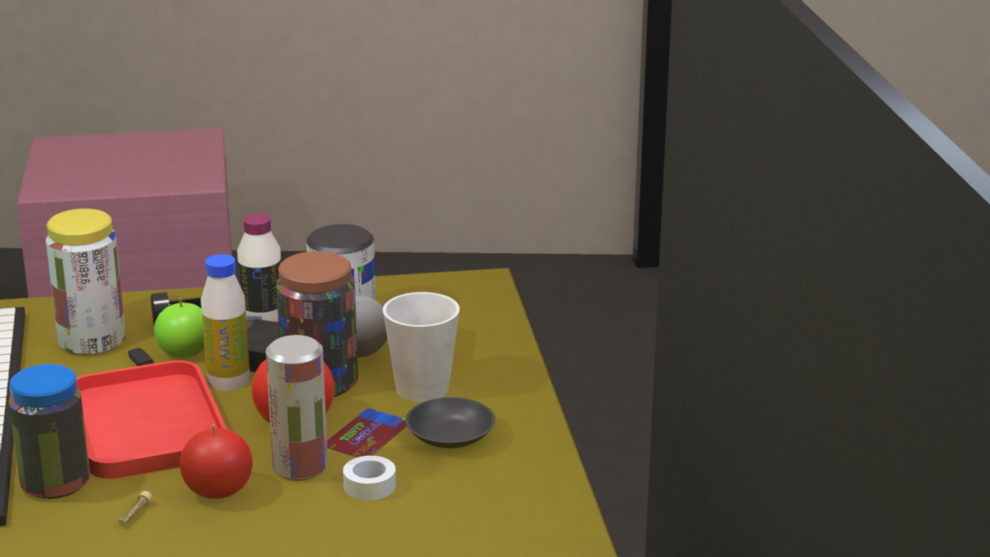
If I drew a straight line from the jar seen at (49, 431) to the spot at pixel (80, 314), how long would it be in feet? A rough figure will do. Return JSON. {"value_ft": 1}
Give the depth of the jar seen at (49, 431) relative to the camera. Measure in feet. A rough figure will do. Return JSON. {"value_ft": 5}
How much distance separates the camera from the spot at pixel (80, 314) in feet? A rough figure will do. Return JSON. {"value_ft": 6}
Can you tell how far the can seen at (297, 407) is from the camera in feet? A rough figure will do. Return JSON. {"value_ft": 5}
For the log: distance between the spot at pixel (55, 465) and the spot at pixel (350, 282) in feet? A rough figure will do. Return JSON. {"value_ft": 1}
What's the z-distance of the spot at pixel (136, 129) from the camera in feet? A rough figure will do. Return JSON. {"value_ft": 14}
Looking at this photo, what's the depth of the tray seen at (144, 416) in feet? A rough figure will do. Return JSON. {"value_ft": 6}
